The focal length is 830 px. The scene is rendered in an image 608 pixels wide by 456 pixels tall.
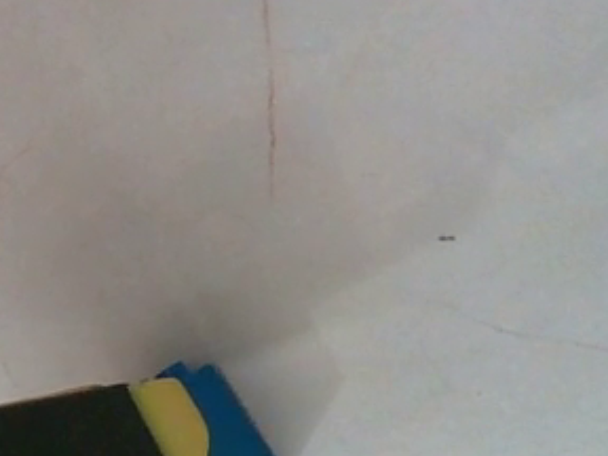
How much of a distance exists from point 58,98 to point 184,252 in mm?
62

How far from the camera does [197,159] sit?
22.5cm

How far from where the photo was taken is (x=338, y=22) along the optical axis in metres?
0.202

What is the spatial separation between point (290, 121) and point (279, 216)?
0.95 inches

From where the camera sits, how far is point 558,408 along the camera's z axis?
0.193 m

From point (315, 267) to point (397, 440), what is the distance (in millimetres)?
48

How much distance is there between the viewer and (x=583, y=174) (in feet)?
0.604

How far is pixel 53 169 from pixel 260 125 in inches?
2.91

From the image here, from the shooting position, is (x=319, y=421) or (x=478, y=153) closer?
(x=478, y=153)

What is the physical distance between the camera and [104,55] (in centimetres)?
23.4

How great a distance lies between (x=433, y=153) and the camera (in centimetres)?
19.7

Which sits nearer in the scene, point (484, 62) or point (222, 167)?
point (484, 62)

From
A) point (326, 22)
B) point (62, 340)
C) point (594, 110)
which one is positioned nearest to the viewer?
point (594, 110)

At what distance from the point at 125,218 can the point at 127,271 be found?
1.6 cm

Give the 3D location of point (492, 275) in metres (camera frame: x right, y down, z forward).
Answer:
(0.041, 0.011, 0.195)

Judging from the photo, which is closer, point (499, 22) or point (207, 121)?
point (499, 22)

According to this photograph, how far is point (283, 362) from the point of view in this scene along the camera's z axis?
0.222 meters

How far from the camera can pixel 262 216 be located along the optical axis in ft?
0.717

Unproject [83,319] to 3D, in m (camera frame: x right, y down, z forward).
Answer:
(-0.069, 0.029, 0.253)

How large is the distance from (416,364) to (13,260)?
13.7 cm

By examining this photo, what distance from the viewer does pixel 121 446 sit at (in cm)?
16.4

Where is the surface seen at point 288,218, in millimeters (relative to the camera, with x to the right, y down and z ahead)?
(-5, -2, 216)

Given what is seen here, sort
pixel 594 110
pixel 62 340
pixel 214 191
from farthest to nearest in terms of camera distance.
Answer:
pixel 62 340 > pixel 214 191 > pixel 594 110
